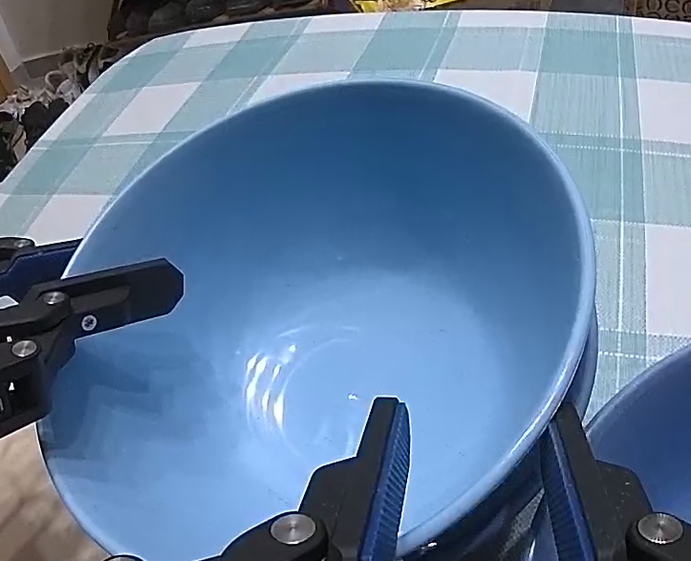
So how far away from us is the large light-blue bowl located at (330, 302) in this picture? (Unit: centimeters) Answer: The depth is 23.0 cm.
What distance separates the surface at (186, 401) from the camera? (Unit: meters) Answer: The depth is 0.206 m.
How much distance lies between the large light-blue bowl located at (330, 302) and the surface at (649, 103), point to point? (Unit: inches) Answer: Somewhere around 10.8 in.
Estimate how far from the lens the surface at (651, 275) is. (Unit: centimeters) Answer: The camera is 26.4 cm from the surface at (651, 275).
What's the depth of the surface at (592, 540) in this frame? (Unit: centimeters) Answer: I'd estimate 7.2 cm.
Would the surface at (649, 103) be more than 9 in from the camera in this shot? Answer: Yes
